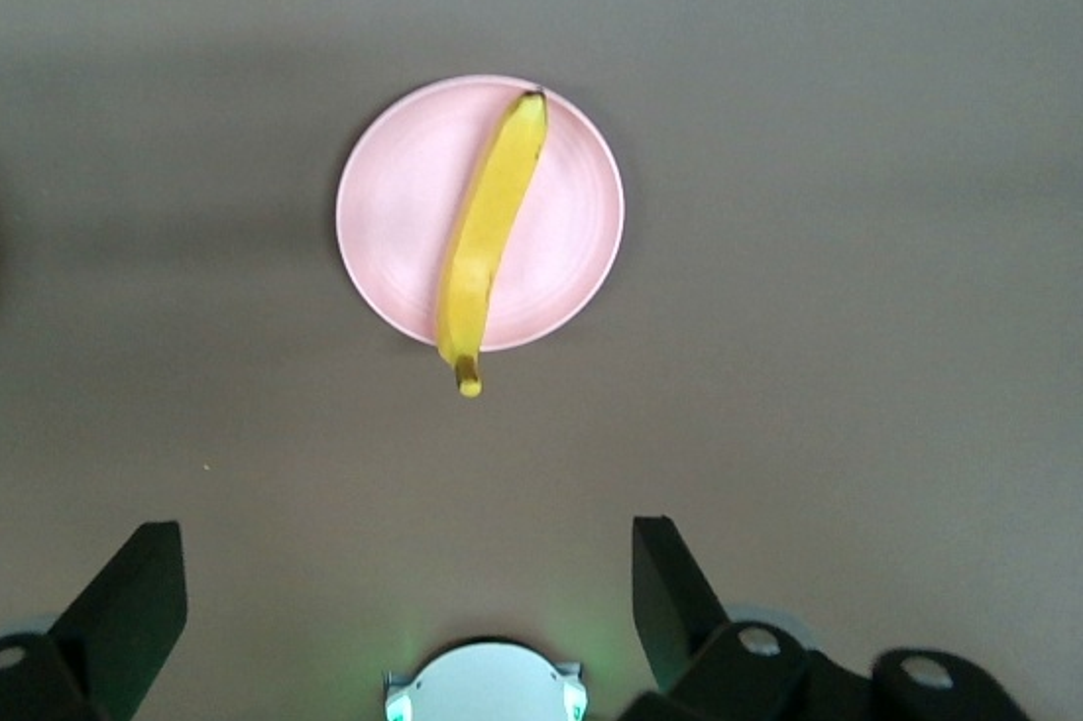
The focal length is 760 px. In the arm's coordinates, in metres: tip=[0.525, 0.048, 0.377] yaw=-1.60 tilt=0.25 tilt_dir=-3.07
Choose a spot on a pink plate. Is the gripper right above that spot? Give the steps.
Pink plate: pixel (407, 171)
Going straight down, the gripper lands at: (420, 141)
Error right in the picture: about -0.008 m
Error up in the picture: about -0.021 m
Picture right, in the arm's axes = (cos(yaw), sin(yaw)) = (cos(-1.60), sin(-1.60)) = (-0.029, -1.000)
Picture up, in the arm's axes = (-sin(yaw), cos(yaw)) = (1.000, -0.029)
Move = error right * picture right + error up * picture up = -0.008 * (-0.029, -1.000) + (-0.021) * (1.000, -0.029) = (-0.021, 0.009) m
Goal = tip + move = (0.525, 0.048) + (-0.021, 0.009) = (0.504, 0.057) m
Distance to move = sqrt((-0.021)^2 + 0.009^2) = 0.023 m
Lined up (within 0.02 m)? 0.023 >= 0.02, so no
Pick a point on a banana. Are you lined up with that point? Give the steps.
Banana: pixel (508, 158)
Going straight down, the gripper lands at: (420, 141)
Error right in the picture: about 0.057 m
Error up in the picture: about -0.005 m
Picture right, in the arm's axes = (cos(yaw), sin(yaw)) = (cos(-1.60), sin(-1.60)) = (-0.029, -1.000)
Picture up, in the arm's axes = (-sin(yaw), cos(yaw)) = (1.000, -0.029)
Move = error right * picture right + error up * picture up = 0.057 * (-0.029, -1.000) + (-0.005) * (1.000, -0.029) = (-0.007, -0.057) m
Goal = tip + move = (0.525, 0.048) + (-0.007, -0.057) = (0.518, -0.009) m
Distance to move = sqrt((-0.007)^2 + (-0.057)^2) = 0.057 m
Lined up (within 0.02 m)? 0.057 >= 0.02, so no
